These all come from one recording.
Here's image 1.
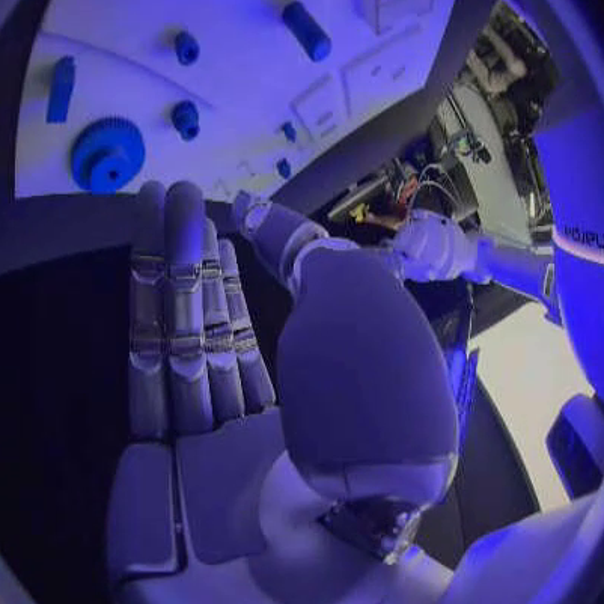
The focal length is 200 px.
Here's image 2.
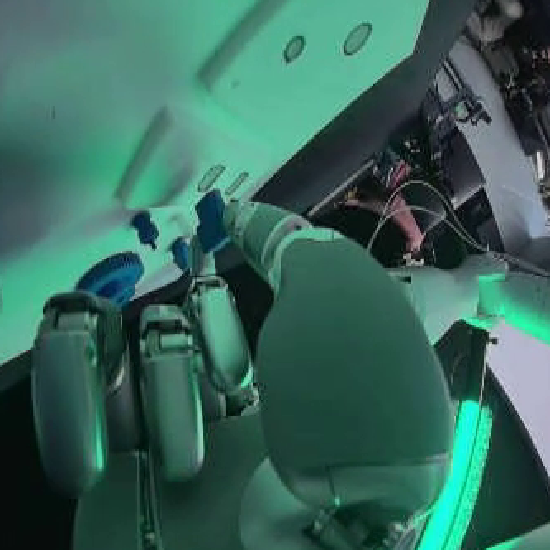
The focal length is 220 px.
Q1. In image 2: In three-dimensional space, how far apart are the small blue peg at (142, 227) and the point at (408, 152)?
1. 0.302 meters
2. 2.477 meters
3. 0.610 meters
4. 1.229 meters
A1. 3

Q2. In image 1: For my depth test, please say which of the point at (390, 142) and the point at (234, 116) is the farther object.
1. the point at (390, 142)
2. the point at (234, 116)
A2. 1

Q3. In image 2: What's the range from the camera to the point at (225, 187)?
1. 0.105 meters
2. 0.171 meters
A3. 2

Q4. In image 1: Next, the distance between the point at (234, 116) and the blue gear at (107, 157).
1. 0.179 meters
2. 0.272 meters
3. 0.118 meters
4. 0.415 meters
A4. 3

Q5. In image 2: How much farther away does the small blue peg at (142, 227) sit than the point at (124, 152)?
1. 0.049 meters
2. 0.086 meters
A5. 1

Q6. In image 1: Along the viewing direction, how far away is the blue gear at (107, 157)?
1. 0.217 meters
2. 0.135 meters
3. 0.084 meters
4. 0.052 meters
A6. 3

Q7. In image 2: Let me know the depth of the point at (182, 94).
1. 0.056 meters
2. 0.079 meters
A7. 2

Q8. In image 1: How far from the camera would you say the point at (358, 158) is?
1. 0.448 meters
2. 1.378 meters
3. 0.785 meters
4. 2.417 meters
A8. 1

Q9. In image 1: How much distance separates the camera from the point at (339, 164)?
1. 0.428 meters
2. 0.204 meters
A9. 1

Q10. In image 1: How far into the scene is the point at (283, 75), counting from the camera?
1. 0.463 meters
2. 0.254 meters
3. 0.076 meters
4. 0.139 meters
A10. 4

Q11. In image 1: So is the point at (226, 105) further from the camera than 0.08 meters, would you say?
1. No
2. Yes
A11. 2

